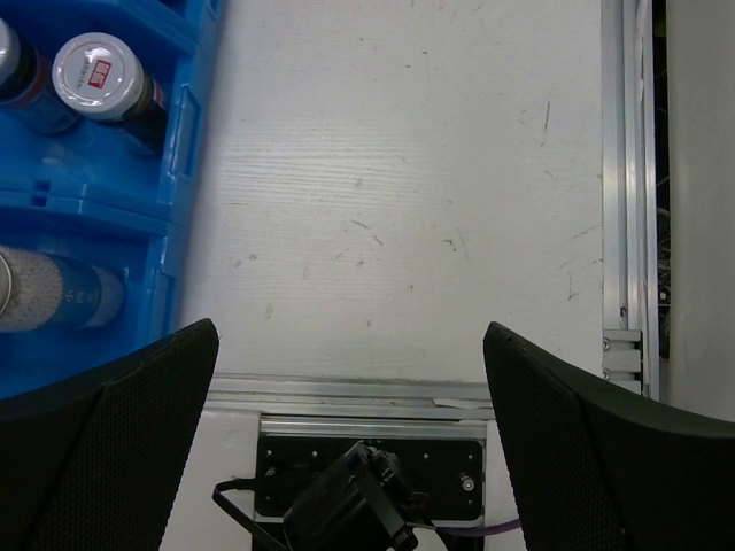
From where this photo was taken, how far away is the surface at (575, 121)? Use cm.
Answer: 43.6 centimetres
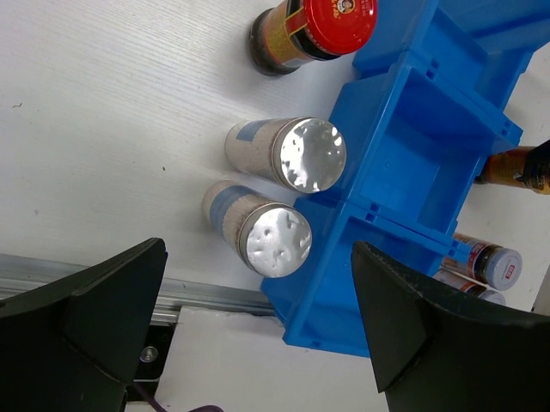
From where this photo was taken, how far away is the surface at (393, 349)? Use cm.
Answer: 9.9 centimetres
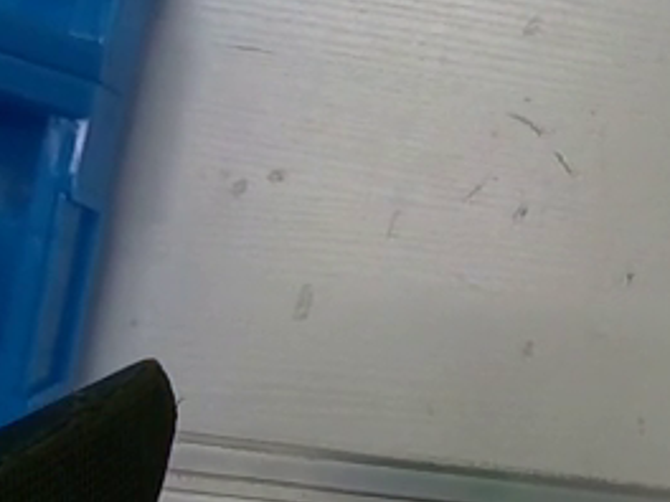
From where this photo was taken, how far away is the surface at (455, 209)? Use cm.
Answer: 40.6 centimetres
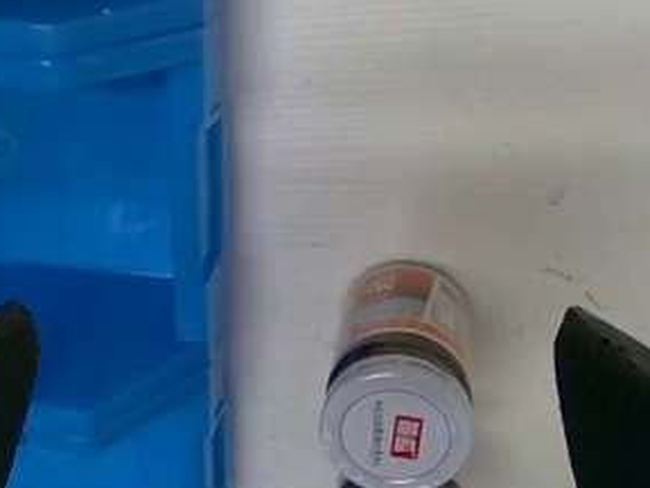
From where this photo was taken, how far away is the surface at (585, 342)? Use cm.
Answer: 12.8 centimetres
